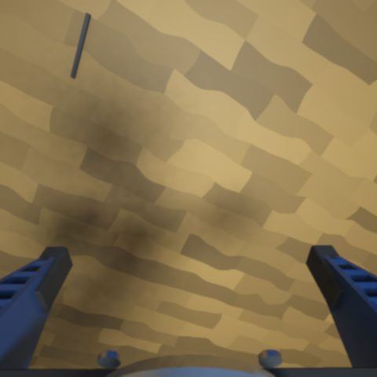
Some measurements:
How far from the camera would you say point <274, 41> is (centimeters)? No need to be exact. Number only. 18
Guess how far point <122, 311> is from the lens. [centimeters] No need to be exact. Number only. 26
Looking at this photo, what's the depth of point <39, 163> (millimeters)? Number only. 190
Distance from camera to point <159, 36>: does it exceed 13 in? No
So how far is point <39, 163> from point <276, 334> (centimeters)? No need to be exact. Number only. 32
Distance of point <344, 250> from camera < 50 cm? Yes
